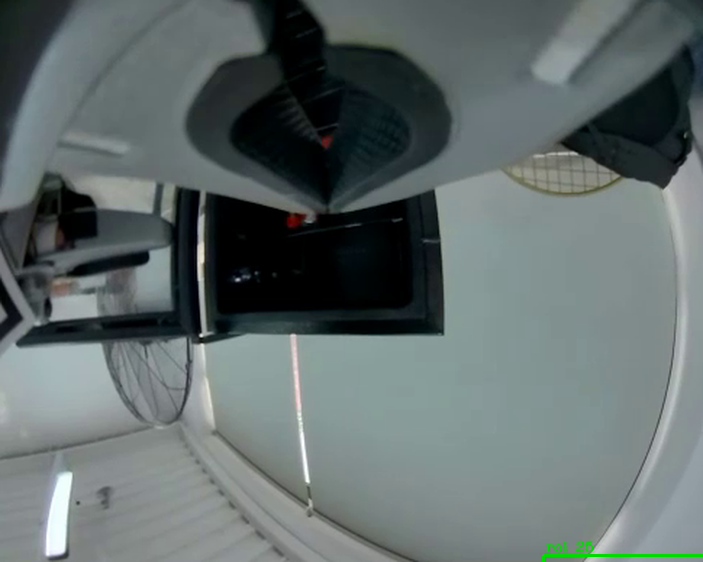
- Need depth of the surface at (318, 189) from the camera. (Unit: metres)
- 0.107 metres.
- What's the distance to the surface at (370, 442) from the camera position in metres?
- 0.926 metres.
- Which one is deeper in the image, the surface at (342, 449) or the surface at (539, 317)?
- The surface at (342, 449).
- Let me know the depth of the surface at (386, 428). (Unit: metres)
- 0.889 metres.
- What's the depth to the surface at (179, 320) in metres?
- 0.289 metres.
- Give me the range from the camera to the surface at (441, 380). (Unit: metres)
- 0.783 metres.
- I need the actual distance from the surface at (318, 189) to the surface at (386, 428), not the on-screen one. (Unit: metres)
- 1.095 metres.
